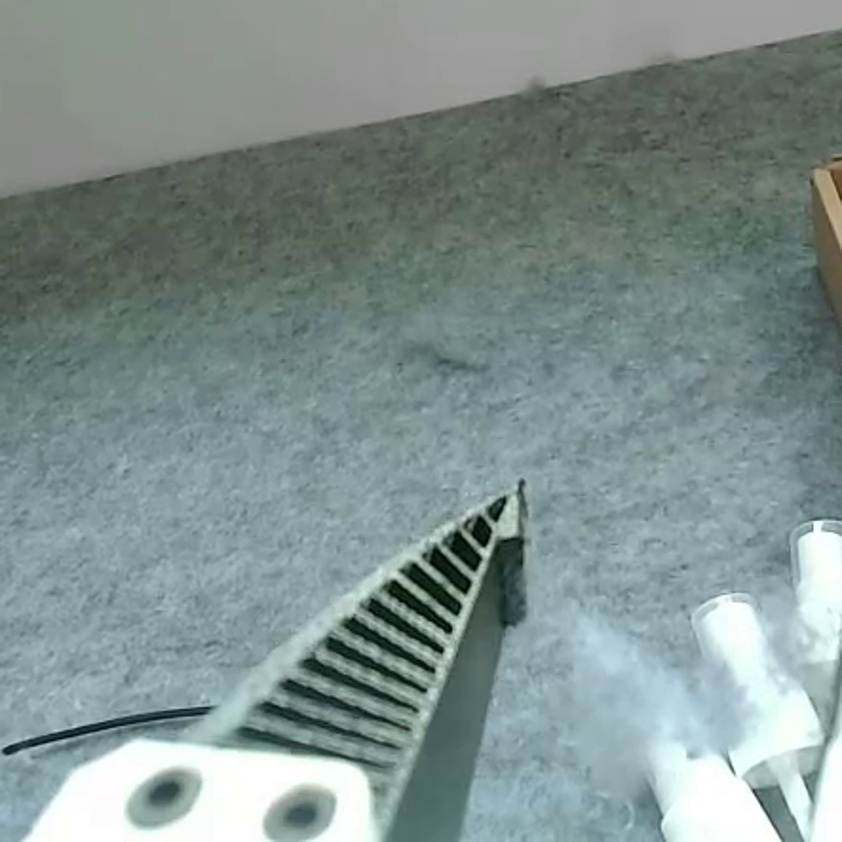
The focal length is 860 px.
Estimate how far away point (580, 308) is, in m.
0.325
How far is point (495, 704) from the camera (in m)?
0.229
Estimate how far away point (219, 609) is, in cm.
26.8
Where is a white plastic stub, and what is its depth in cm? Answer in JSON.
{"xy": [780, 723], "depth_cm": 19.3}
